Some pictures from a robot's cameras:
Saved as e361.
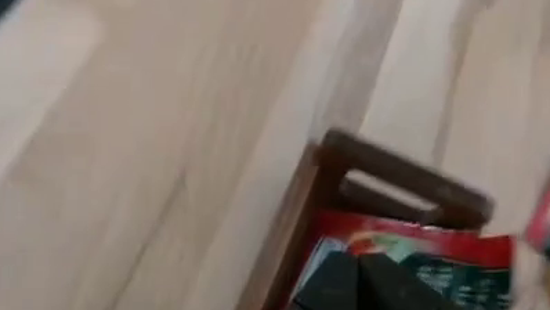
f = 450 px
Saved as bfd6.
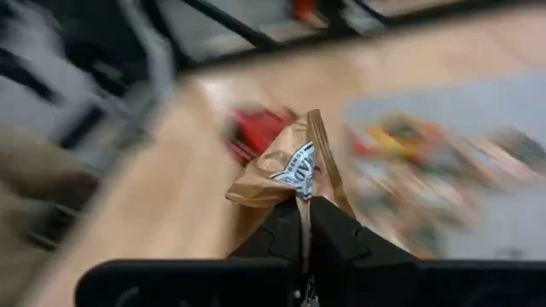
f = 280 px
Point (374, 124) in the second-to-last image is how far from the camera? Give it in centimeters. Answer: 22.8 centimeters.
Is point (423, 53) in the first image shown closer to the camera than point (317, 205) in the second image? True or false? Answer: False.
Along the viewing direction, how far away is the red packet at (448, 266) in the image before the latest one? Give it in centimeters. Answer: 12.3 centimeters.
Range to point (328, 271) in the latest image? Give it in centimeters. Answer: 7.3 centimeters.
